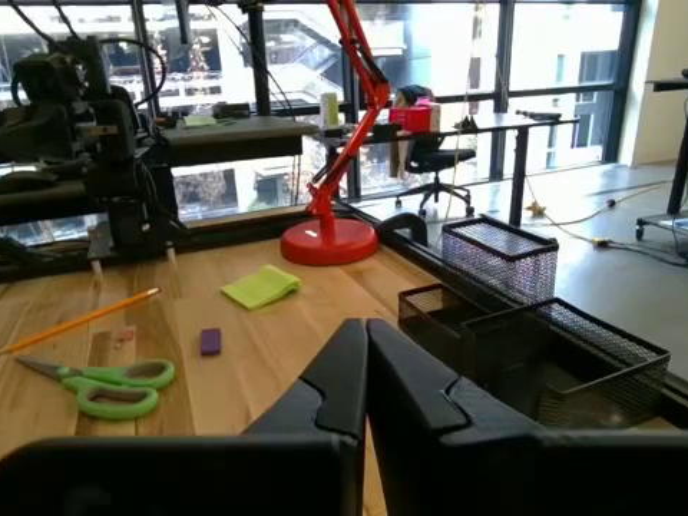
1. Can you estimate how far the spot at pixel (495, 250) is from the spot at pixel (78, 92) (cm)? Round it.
about 48 centimeters
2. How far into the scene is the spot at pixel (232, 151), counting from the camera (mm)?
about 1040 millimeters
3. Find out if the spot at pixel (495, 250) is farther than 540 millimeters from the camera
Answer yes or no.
no
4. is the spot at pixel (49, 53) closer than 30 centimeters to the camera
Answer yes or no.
no
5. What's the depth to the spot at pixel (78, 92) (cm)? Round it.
about 52 centimeters
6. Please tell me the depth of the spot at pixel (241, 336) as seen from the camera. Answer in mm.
about 478 millimeters
